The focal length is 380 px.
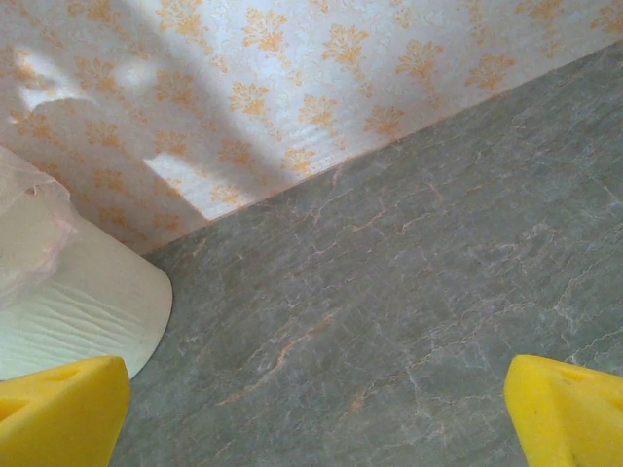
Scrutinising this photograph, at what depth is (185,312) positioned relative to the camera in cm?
58.9

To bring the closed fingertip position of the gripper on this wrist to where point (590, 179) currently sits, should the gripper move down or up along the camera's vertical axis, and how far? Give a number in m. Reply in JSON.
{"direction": "up", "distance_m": 0.086}

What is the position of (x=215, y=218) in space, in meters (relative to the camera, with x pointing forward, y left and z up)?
(0.685, 0.179, 0.021)

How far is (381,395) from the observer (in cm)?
37.2

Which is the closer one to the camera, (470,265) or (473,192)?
(470,265)

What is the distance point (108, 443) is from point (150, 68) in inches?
18.91

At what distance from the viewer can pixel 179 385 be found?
51.6cm

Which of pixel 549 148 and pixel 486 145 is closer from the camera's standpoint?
pixel 549 148

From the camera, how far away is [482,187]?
17.25 inches

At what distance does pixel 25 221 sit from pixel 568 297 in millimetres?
567

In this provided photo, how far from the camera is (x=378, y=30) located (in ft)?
1.428

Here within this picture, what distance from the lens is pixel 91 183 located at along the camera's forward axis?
0.617 meters

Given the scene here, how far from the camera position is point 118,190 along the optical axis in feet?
2.068

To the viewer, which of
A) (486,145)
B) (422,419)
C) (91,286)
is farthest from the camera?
(91,286)

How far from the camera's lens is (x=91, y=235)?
1.737 feet

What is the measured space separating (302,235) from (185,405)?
0.272m

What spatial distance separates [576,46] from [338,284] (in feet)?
1.333

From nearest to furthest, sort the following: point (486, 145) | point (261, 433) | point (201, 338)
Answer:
point (261, 433), point (486, 145), point (201, 338)

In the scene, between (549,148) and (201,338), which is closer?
(549,148)

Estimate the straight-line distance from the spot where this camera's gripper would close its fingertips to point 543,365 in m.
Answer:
0.051

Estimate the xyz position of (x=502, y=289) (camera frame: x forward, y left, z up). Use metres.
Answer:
(0.367, -0.182, -0.057)

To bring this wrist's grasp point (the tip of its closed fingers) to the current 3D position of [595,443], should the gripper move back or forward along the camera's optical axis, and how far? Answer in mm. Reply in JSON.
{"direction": "back", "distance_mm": 28}

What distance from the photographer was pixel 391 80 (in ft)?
1.591

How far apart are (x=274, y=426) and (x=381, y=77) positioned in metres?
0.433

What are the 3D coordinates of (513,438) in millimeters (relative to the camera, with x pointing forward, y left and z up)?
(302, -159, -167)

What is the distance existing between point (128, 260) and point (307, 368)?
336 mm

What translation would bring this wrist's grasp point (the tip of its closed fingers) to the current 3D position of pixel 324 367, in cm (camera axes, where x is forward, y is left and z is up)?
(32.7, -1.0, -11.6)
